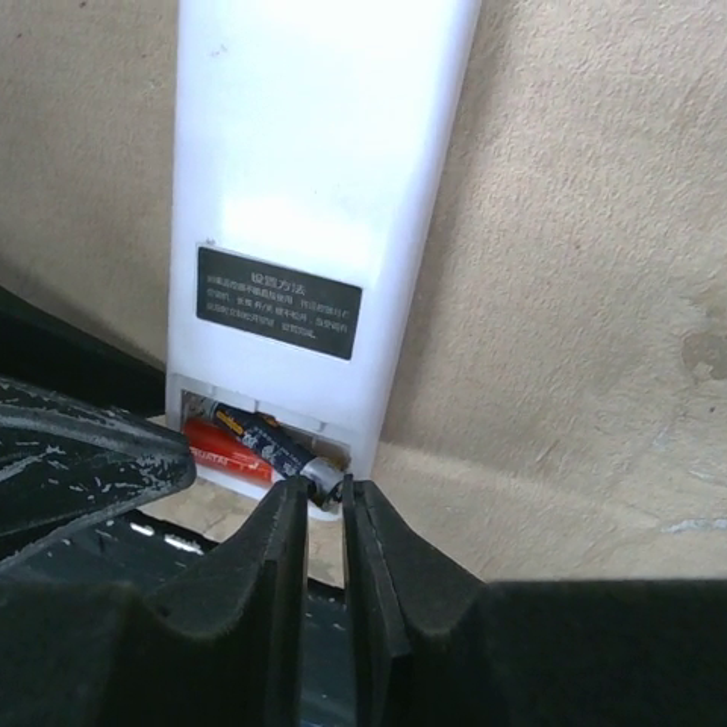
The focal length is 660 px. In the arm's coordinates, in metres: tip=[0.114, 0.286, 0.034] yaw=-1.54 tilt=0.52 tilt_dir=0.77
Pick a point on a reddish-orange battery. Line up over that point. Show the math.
Reddish-orange battery: pixel (217, 450)
Spot straight below the gripper: (333, 478)
Gap right in the image: about -0.032 m
Gap up in the image: about -0.002 m
Image right, in the arm's axes = (cos(yaw), sin(yaw)) = (cos(-1.54), sin(-1.54)) = (0.031, -1.000)
Image up, in the arm's axes = (-sin(yaw), cos(yaw)) = (1.000, 0.031)
Move = gap right * image right + gap up * image up = -0.032 * (0.031, -1.000) + (-0.002) * (1.000, 0.031) = (-0.003, 0.032) m
New position = tip + move = (0.114, 0.286) + (-0.003, 0.032) = (0.111, 0.318) m
Length of the move = sqrt((-0.003)^2 + 0.032^2) = 0.032 m
Lined up before the move (within 0.02 m)? 0.032 >= 0.02, so no
